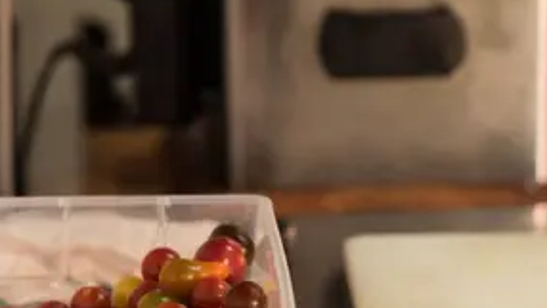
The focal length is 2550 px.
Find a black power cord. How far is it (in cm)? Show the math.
Location: (92, 77)
Edges: (14, 182), (108, 33)
Size in the image = sqrt((108 - 14)^2 + (182 - 33)^2) = 176 px
True size ≈ 15.0 cm
Distance from the camera = focal length * true size / size in the image = 2550 * 15.0 / 176 = 217.3 cm
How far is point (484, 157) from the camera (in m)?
1.935
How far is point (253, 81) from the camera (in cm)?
191.3
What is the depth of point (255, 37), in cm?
190.3
